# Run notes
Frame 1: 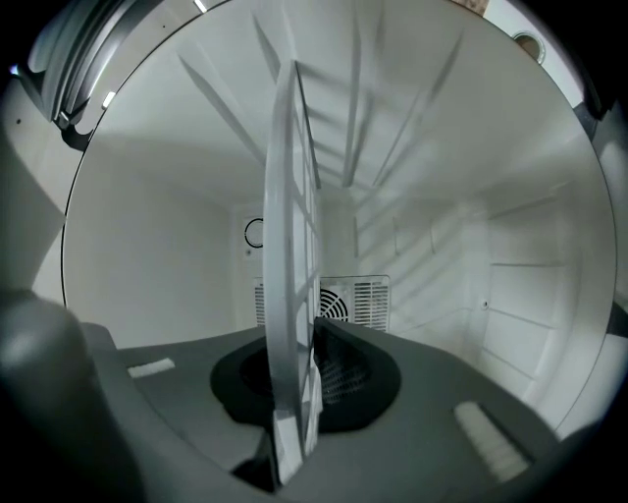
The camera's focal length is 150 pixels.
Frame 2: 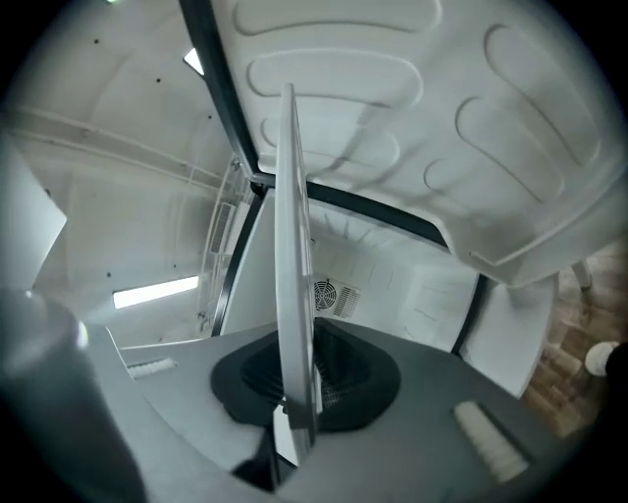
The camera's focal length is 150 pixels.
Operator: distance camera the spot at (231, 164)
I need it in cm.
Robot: I'd say 186 cm.
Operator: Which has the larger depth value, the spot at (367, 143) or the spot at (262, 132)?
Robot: The spot at (262, 132), I'd say.
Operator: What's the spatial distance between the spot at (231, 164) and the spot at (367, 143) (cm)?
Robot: 243 cm or so.
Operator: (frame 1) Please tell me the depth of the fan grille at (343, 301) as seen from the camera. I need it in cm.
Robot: I'd estimate 19 cm.
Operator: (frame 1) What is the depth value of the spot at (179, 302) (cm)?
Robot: Depth: 13 cm.
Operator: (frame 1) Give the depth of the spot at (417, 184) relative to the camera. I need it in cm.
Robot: Close to 16 cm.
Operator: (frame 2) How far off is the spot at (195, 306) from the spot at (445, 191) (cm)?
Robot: I'd say 353 cm.
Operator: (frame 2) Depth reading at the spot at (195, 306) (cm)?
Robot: 235 cm from the camera.
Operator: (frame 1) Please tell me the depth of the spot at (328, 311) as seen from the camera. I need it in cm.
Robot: Maybe 19 cm.
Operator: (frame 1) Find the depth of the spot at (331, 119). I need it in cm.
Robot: Somewhere near 8 cm.
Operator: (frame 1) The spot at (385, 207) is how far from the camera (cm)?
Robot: Depth: 19 cm.
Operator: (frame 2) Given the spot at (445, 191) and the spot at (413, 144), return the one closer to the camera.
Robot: That would be the spot at (413, 144).
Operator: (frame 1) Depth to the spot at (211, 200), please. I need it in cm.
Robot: The spot at (211, 200) sits about 18 cm away.
